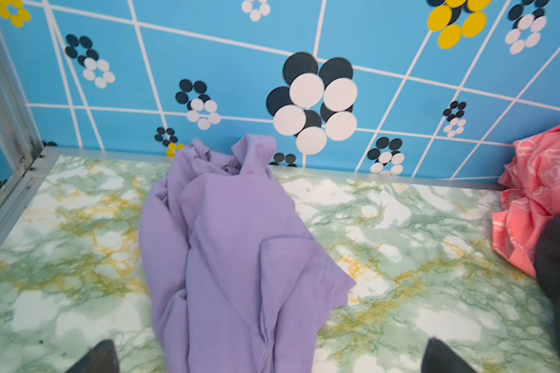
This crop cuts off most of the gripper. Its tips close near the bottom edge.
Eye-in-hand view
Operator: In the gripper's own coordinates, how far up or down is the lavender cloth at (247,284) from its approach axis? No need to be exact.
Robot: Move 16cm down.
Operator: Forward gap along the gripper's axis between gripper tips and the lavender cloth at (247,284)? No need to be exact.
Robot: Close to 20cm.
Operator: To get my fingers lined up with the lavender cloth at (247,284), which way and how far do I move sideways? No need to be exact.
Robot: Looks like 2cm left.
